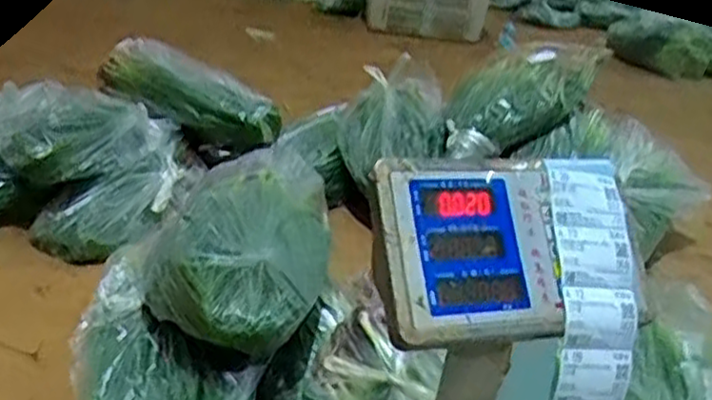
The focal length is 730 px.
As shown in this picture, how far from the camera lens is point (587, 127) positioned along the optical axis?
1.662 meters

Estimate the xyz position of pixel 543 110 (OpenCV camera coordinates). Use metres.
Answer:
(0.415, -0.199, 1.628)

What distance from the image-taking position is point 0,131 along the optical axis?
4.695ft

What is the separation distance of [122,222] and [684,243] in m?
1.319

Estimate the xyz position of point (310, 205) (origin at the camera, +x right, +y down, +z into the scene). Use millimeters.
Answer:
(-72, 8, 1172)

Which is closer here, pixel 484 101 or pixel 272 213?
pixel 272 213

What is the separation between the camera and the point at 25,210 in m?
1.428

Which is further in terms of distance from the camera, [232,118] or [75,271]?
[232,118]

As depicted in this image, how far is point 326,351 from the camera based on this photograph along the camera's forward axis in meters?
1.025

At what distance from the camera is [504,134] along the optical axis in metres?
1.655

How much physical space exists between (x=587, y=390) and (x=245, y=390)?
18.75 inches

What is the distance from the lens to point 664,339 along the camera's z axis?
3.172 ft

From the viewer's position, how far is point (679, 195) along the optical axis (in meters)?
1.670

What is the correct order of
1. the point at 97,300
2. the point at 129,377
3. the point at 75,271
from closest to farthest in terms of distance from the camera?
the point at 129,377
the point at 97,300
the point at 75,271

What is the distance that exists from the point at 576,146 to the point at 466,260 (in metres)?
1.187

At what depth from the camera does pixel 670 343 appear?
37.97 inches

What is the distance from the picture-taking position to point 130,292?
3.369 ft

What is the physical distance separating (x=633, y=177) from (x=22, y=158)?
51.00 inches

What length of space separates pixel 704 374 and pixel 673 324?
0.271ft

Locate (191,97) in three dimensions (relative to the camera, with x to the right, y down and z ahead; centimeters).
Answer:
(-36.8, -22.9, 164.5)

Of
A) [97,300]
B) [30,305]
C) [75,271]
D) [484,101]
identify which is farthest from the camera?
[484,101]

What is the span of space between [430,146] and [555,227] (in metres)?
1.083
